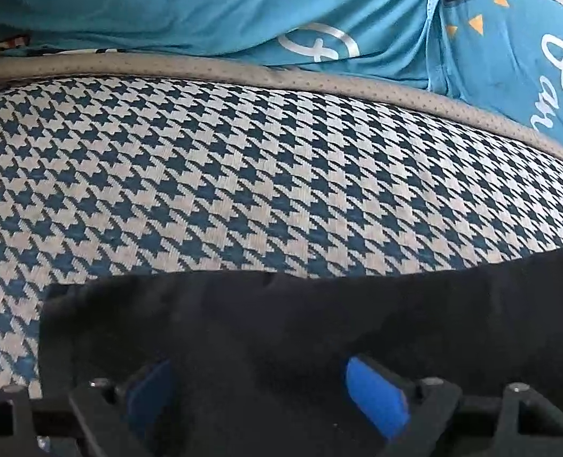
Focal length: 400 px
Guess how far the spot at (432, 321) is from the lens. 20.7 cm or so.
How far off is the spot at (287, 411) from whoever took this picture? 17.2 cm, roughly.
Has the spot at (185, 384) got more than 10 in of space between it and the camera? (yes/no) No
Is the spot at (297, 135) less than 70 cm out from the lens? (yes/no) Yes
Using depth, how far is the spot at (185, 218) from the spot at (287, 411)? Somewhere around 13.0 cm.
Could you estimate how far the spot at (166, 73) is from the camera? Estimated at 33.4 cm.
